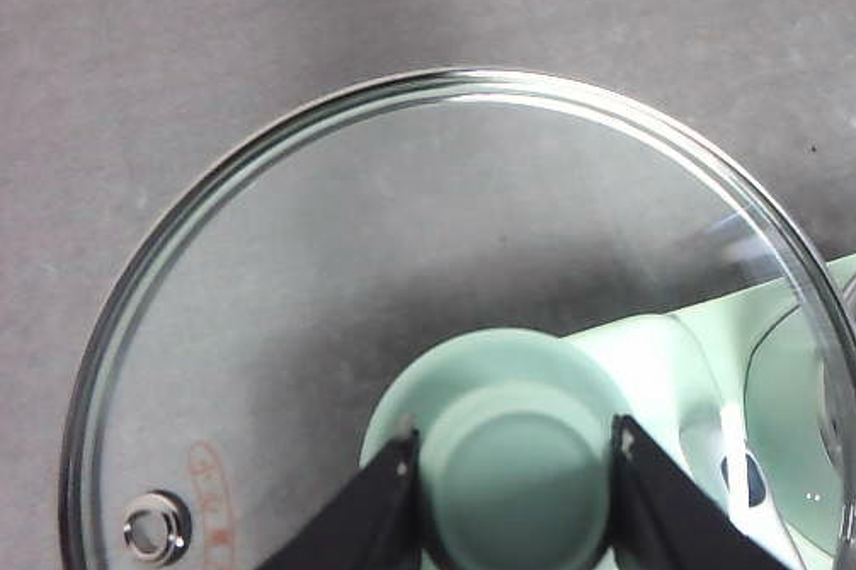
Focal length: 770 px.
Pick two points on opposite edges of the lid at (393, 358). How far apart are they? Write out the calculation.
Actual size ~ 15.2 cm
Endpoints: (79, 377), (851, 331)
Size in the image = sqrt((851 - 79)**2 + (377 - 331)**2) = 773 px
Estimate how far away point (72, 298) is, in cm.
45.6
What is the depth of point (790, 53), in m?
0.55
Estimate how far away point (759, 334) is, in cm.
42.3
